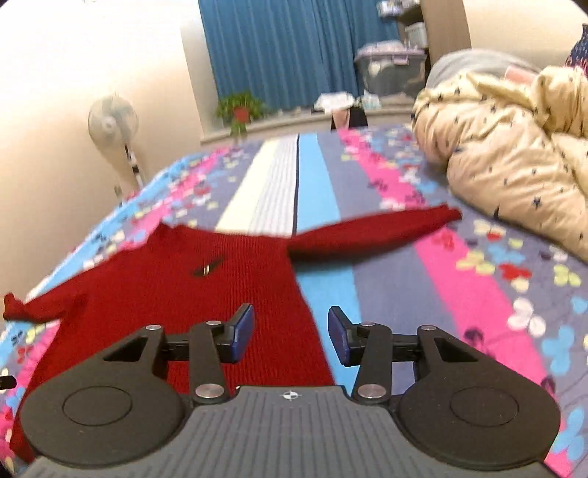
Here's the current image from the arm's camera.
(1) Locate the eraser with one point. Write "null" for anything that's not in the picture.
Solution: null
(2) Depth to pixel (268, 171), please. Give it in mm. Leave out the unit.
Solution: 1017
(3) I need to know: is pixel (129, 35) nearer the camera than the cream quilt is? Write 1 for yes and 0 for no. Write "null" for anything that's not in the picture.
Solution: 0
